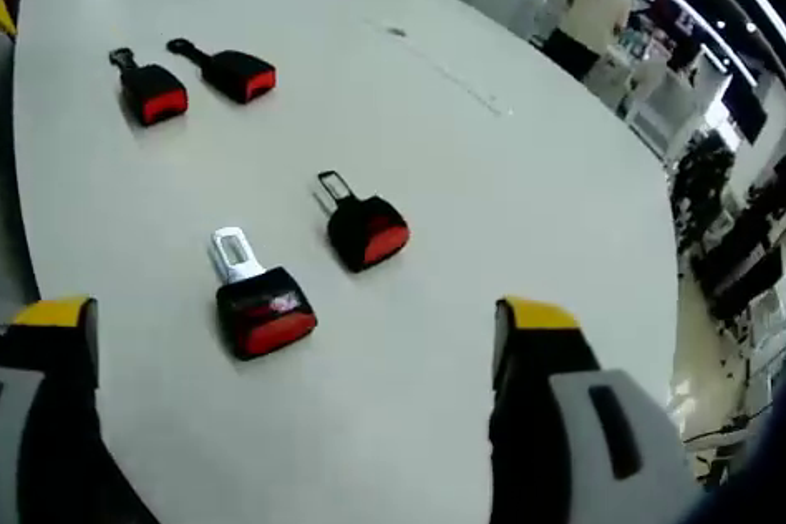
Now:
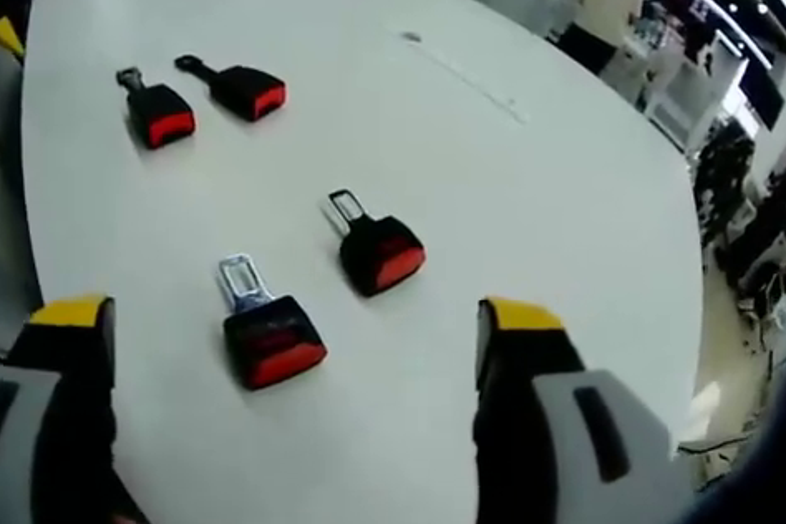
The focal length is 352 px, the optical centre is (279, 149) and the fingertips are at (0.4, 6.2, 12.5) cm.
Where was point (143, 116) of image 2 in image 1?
[137, 94]
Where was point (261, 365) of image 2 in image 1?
[252, 335]
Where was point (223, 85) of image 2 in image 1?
[214, 68]
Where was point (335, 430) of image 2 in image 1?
[328, 403]
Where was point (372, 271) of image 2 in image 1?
[359, 247]
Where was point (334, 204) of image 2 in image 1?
[322, 184]
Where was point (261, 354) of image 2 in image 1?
[253, 323]
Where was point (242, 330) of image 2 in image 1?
[234, 301]
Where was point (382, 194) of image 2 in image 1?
[368, 177]
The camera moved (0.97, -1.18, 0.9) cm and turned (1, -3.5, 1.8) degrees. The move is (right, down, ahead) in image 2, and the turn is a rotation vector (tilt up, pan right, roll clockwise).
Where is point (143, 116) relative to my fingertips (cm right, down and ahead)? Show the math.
Match in image 1: (137, 94)
Lens distortion: too large to triangulate
Estimated depth ≈ 29.0 cm
Right of the camera ≈ -11.9 cm
Down from the camera ≈ -2.8 cm
Offset = (right, down, depth) − fingertips = (-11.9, -2.8, 29.0) − (0.4, 6.2, 12.5) = (-12.3, -9.0, 16.5) cm
If I closed now, would that point be between the fingertips? no
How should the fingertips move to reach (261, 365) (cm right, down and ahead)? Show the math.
Match in image 1: (252, 335)
Lens distortion: too large to triangulate
Estimated depth ≈ 16.3 cm
Right of the camera ≈ -1.0 cm
Down from the camera ≈ 11.6 cm
Offset = (right, down, depth) − fingertips = (-1.0, 11.6, 16.3) − (0.4, 6.2, 12.5) = (-1.4, 5.4, 3.8) cm
If I closed now, would that point be between the fingertips? no
